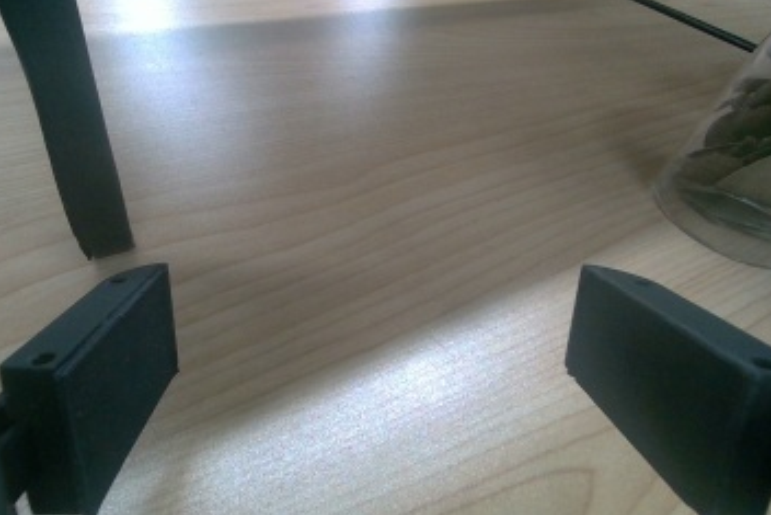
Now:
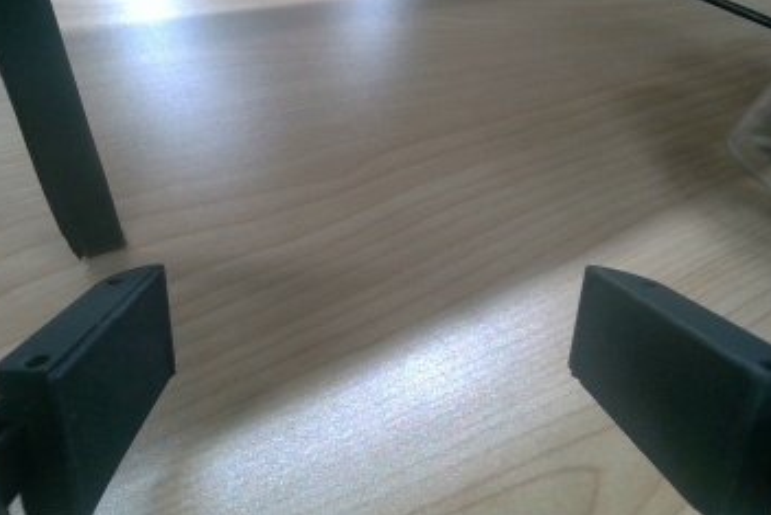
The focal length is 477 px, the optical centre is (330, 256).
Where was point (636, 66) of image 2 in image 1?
[627, 86]
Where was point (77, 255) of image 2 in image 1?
[87, 255]
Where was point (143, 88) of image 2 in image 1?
[150, 95]
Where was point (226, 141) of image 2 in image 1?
[232, 148]
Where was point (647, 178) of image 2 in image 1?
[638, 193]
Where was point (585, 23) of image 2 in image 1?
[578, 43]
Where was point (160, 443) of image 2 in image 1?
[168, 440]
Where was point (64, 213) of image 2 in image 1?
[77, 214]
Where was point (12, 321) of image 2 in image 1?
[21, 318]
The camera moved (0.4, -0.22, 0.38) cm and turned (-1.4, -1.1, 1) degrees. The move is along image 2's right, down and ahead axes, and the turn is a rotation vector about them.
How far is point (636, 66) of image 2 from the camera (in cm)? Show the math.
Same point in image 1: (627, 86)
Lens distortion: small
Corrected for the turn = (627, 86) rotated by (1.4, 1.1, -1) degrees = (640, 65)
Disparity in x = 640 - 636 = 4 px, too small to triangulate
Depth ≈ 27.0 cm
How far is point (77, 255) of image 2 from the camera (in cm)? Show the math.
Same point in image 1: (87, 255)
Lens distortion: small
Corrected for the turn = (87, 255) rotated by (1.4, 1.1, -1) degrees = (98, 248)
Disparity in x = 98 - 77 = 21 px
Pixels from centre = 98 - 330 = -232 px
Depth = (focal length × move right - pixels from centre × move ahead) / disparity = (477 × 0.4 - (-232) × 0.38) / 21 = (190.8 - (-88.16)) / 21 = 278.96 / 21 = 13.3 cm
